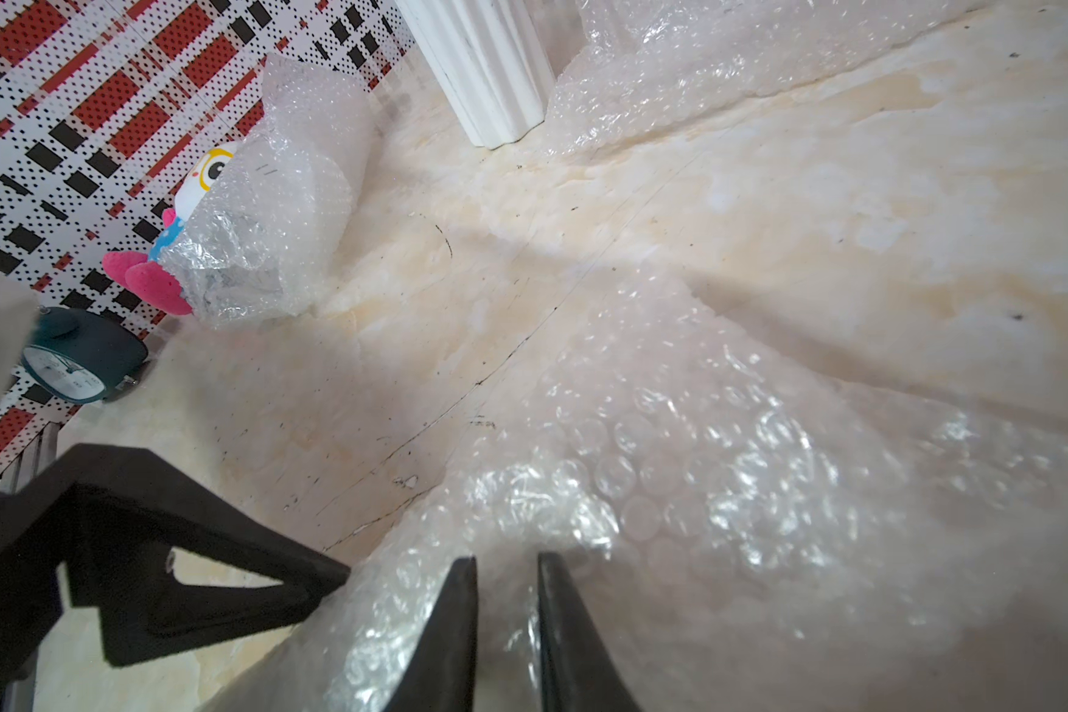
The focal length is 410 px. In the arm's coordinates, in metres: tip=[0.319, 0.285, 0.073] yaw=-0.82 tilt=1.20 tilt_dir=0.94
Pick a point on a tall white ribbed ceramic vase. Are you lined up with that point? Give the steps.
Tall white ribbed ceramic vase: at (479, 42)
Going straight down, the gripper lands at: (524, 601)
Error right in the image ~ -0.005 m
Error up in the image ~ 0.299 m
Image right, in the arm's axes = (cos(yaw), sin(yaw)) = (cos(-0.82), sin(-0.82)) = (0.682, -0.731)
Image up, in the arm's axes = (-sin(yaw), cos(yaw)) = (0.731, 0.682)
Move = error right * image right + error up * image up = -0.005 * (0.682, -0.731) + 0.299 * (0.731, 0.682) = (0.215, 0.208) m
New position = tip + move = (0.319, 0.285) + (0.215, 0.208) = (0.534, 0.493) m
Length of the move = sqrt(0.215**2 + 0.208**2) = 0.299 m
Lined up (within 0.02 m)? 0.299 >= 0.02, so no
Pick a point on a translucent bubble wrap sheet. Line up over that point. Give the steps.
Translucent bubble wrap sheet: at (248, 261)
Going straight down, the gripper lands at: (524, 601)
Error right in the image ~ -0.201 m
Error up in the image ~ 0.215 m
Image right, in the arm's axes = (cos(yaw), sin(yaw)) = (cos(-0.82), sin(-0.82)) = (0.682, -0.731)
Image up, in the arm's axes = (-sin(yaw), cos(yaw)) = (0.731, 0.682)
Move = error right * image right + error up * image up = -0.201 * (0.682, -0.731) + 0.215 * (0.731, 0.682) = (0.020, 0.294) m
New position = tip + move = (0.319, 0.285) + (0.020, 0.294) = (0.339, 0.579) m
Length of the move = sqrt(0.020**2 + 0.294**2) = 0.295 m
Lined up already (within 0.02 m)? 0.295 >= 0.02, so no
